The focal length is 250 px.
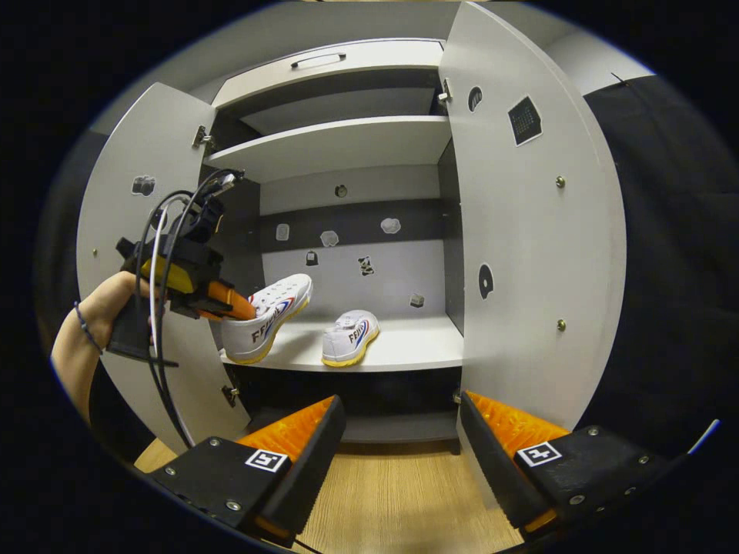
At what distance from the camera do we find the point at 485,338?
23.5cm

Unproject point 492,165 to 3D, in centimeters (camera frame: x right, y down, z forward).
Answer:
(10.7, -11.6, 18.1)

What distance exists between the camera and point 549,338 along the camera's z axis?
0.117m

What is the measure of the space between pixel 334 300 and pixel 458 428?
0.441 meters

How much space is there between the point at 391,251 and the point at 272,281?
0.329 m

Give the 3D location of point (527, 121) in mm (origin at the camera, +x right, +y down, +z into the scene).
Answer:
(99, -118, 105)

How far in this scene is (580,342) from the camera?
3.43 inches

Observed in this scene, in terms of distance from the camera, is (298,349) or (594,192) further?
(298,349)

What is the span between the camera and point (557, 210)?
102 millimetres

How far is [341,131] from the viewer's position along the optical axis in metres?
0.348

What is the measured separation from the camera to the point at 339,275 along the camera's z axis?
611 millimetres

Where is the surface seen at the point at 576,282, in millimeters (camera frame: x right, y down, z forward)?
(104, 2, 93)

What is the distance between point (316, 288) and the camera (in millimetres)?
622

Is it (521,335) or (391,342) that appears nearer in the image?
(521,335)

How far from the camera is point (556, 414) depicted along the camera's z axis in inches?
3.70

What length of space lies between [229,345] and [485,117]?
0.393 metres

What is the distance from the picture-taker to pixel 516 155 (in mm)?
134

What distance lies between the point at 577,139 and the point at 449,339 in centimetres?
40.0

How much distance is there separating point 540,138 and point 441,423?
0.500 m

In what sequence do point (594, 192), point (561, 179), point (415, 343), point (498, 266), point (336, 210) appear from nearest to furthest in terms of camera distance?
point (594, 192) < point (561, 179) < point (498, 266) < point (415, 343) < point (336, 210)

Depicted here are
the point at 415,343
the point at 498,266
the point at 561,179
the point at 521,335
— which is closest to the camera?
the point at 561,179

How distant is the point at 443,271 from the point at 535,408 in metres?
0.482

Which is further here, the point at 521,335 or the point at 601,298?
the point at 521,335
